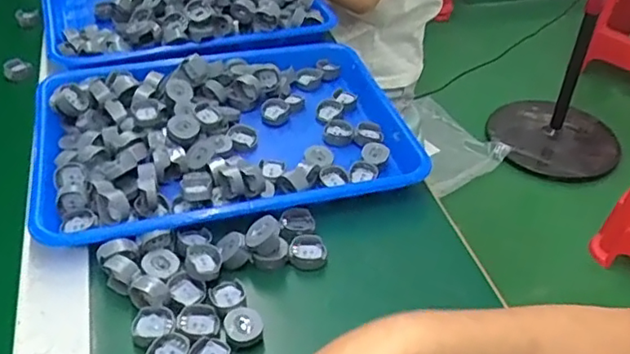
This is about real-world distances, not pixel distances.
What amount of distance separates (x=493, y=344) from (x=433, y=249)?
0.539 feet

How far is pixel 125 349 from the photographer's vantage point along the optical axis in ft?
1.32

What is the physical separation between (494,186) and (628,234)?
0.36 meters

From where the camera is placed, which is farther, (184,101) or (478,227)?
(478,227)

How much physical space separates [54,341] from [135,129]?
20.7cm

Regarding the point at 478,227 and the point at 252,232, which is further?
the point at 478,227

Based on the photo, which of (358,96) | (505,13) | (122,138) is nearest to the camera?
(122,138)

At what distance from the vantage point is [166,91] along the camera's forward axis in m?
0.58

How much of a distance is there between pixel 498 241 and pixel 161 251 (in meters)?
1.31

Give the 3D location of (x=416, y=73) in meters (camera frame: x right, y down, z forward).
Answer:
(0.178, -0.181, 1.042)

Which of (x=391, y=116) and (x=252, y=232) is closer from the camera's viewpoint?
(x=252, y=232)

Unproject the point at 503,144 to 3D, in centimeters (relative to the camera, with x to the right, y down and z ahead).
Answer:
(52.4, -9.0, 164.8)

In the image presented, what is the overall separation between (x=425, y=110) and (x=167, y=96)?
129.0cm

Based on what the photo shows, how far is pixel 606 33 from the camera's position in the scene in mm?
1832

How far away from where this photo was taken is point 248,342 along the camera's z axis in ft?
1.32

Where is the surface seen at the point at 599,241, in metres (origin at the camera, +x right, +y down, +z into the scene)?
(0.695, 0.157, 1.435)

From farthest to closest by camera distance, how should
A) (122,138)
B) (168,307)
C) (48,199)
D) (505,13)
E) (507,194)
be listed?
(505,13)
(507,194)
(122,138)
(48,199)
(168,307)

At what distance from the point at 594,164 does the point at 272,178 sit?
142.9 cm

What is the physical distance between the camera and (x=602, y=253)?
144.0 centimetres

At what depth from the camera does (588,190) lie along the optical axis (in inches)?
64.28

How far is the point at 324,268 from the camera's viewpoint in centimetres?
46.4

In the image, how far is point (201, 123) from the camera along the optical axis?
0.55 meters

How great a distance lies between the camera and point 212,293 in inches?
17.20
